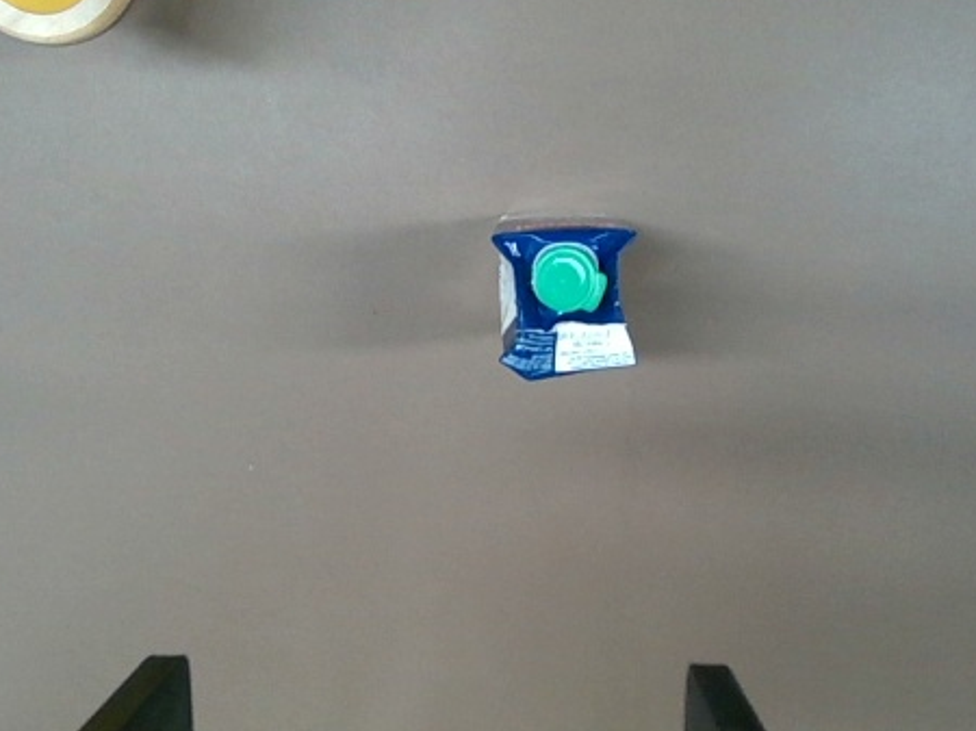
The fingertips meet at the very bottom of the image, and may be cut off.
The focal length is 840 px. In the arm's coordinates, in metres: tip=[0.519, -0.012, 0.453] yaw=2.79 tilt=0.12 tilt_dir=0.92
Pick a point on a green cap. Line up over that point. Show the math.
Green cap: at (569, 285)
Spot straight below the gripper: (501, 349)
Gap right in the image ≈ 0.038 m
Gap up in the image ≈ 0.062 m
Image right, in the arm's axes = (cos(yaw), sin(yaw)) = (cos(2.79), sin(2.79)) = (-0.939, 0.344)
Image up, in the arm's axes = (-sin(yaw), cos(yaw)) = (-0.344, -0.939)
Move = gap right × image right + gap up × image up = 0.038 × (-0.939, 0.344) + 0.062 × (-0.344, -0.939) = (-0.057, -0.045) m
New position = tip + move = (0.519, -0.012) + (-0.057, -0.045) = (0.462, -0.057) m
Length of the move = √((-0.057)² + (-0.045)²) = 0.073 m
Lined up before the move (within 0.02 m)? 0.073 ≥ 0.02, so no
